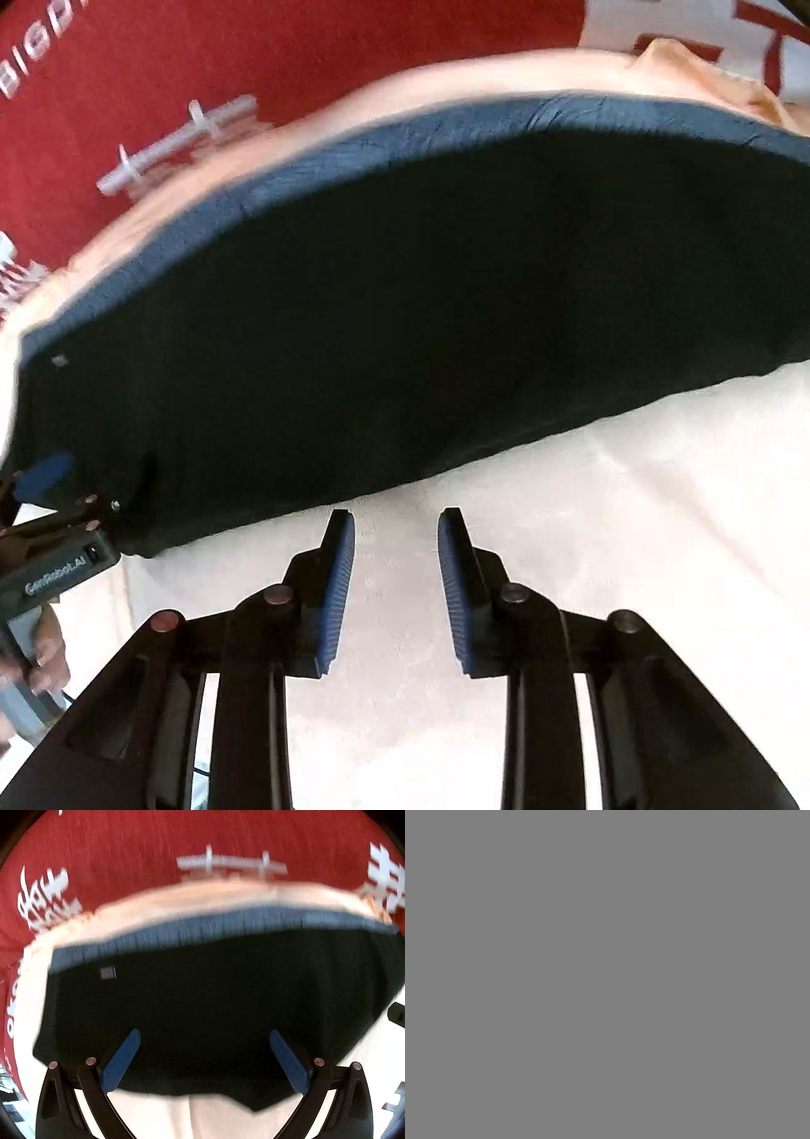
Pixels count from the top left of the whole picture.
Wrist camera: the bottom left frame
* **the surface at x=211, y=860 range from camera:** 159 millimetres
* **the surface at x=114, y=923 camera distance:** 200 millimetres
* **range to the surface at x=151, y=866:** 155 millimetres
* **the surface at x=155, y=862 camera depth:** 149 millimetres
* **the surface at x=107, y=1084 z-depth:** 59 millimetres
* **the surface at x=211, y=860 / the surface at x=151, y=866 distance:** 78 millimetres
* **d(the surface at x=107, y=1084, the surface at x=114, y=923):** 221 millimetres
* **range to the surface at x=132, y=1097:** 123 millimetres
